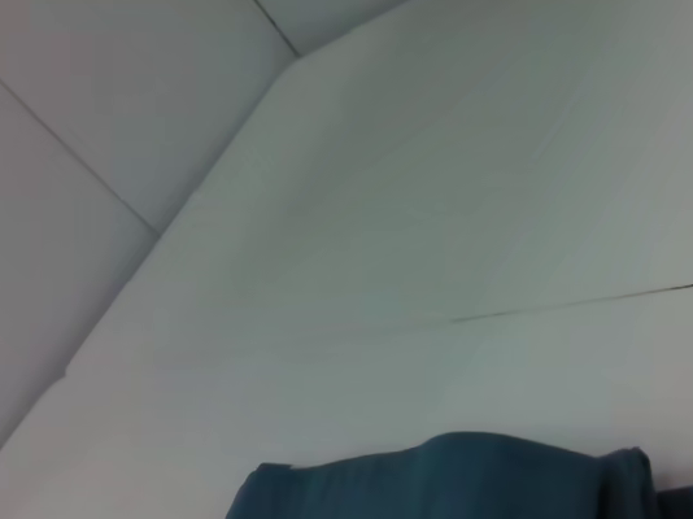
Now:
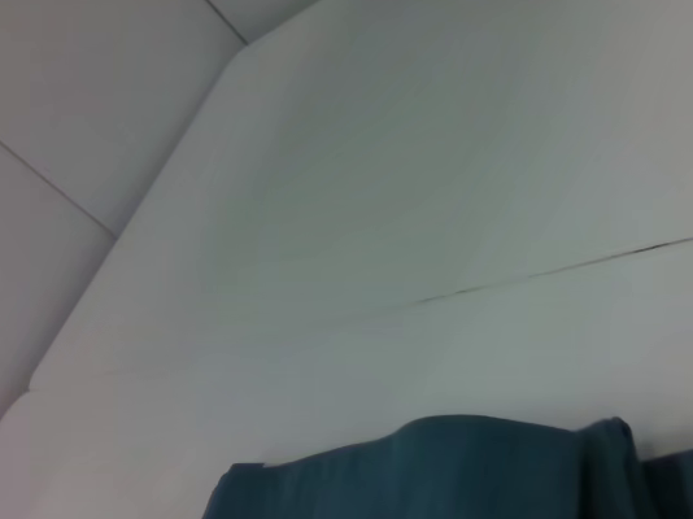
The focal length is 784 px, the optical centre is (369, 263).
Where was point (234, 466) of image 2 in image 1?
[262, 465]
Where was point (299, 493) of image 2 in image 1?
[322, 496]
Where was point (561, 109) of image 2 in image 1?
[603, 145]
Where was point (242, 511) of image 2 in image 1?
[266, 509]
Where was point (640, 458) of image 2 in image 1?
[656, 489]
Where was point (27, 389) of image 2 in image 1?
[64, 376]
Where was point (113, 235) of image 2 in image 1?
[156, 233]
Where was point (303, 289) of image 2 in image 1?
[338, 300]
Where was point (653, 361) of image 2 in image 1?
[676, 396]
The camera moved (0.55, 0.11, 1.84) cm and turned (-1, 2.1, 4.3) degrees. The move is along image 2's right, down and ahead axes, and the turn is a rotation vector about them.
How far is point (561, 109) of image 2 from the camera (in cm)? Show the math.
Same point in image 1: (603, 145)
Lens distortion: small
Corrected for the turn = (603, 145) rotated by (1, -2.1, -4.3) degrees = (563, 116)
Disparity in y = 116 - 109 = 7 px, too small to triangulate
Depth by eye ≈ 51.6 cm
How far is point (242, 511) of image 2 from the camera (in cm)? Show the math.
Same point in image 1: (266, 509)
Lens distortion: small
Corrected for the turn = (266, 509) rotated by (1, -2.1, -4.3) degrees = (256, 503)
Disparity in x = 256 - 242 = 14 px
Pixels from centre = 256 - 369 = -113 px
Depth = (focal length * move right - pixels from centre * move ahead) / disparity = (784 * 0.55 - (-113) * 1.84) / 14 = (431.2 - (-207.92)) / 14 = 639.12 / 14 = 45.7 cm
